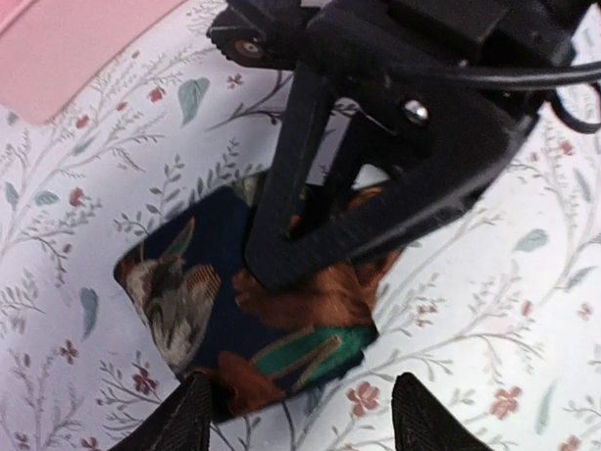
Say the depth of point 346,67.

8.1 centimeters or so.

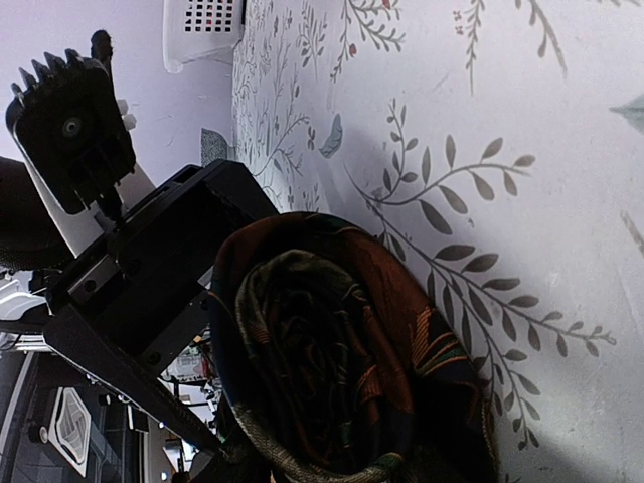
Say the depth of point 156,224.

13.3 centimeters or so.

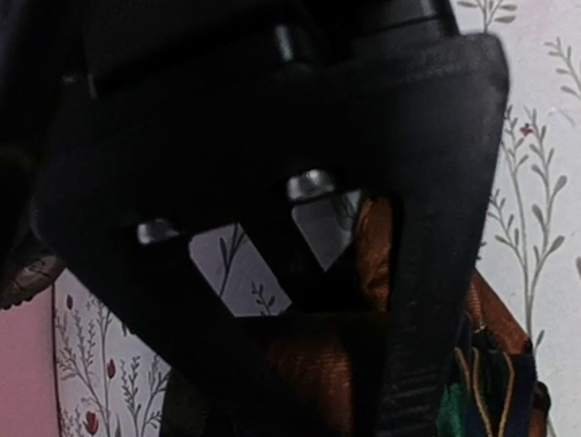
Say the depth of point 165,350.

6.5 centimeters or so.

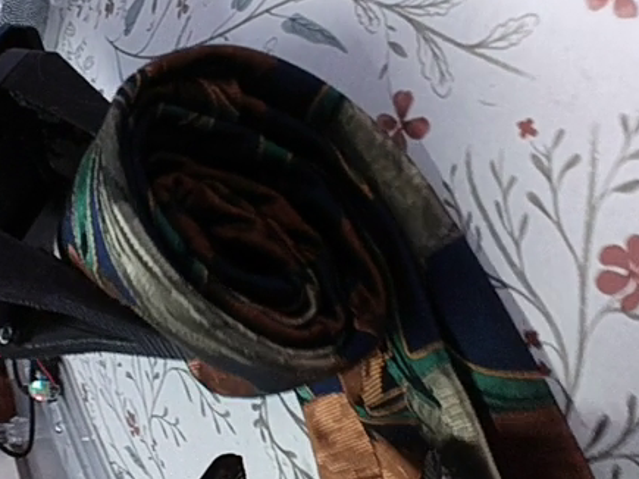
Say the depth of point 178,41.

18.7 centimeters or so.

